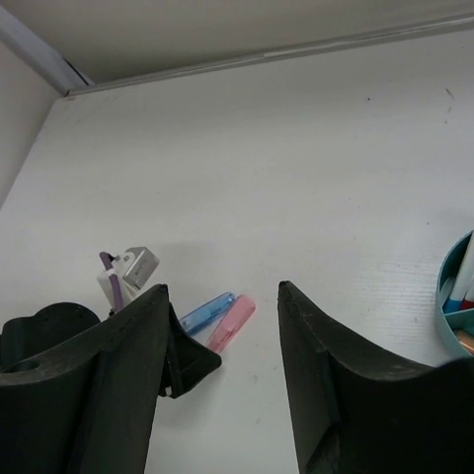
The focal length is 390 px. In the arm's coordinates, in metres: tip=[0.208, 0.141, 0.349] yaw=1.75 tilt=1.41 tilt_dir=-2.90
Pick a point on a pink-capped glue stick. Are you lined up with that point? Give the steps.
Pink-capped glue stick: at (242, 308)
Going straight down, the gripper lands at: (349, 402)
Gap right in the image ~ -0.116 m
Gap up in the image ~ 0.118 m
Image right, in the arm's axes = (cos(yaw), sin(yaw)) = (cos(1.75), sin(1.75)) = (-0.178, 0.984)
Image up, in the arm's axes = (-sin(yaw), cos(yaw)) = (-0.984, -0.178)
Move = gap right * image right + gap up * image up = -0.116 * (-0.178, 0.984) + 0.118 * (-0.984, -0.178) = (-0.095, -0.135) m
Target = tip + move = (0.208, 0.141) + (-0.095, -0.135) = (0.113, 0.006) m
Length of the move = sqrt((-0.095)**2 + (-0.135)**2) = 0.165 m
Lined up (within 0.02 m)? 0.165 >= 0.02, so no
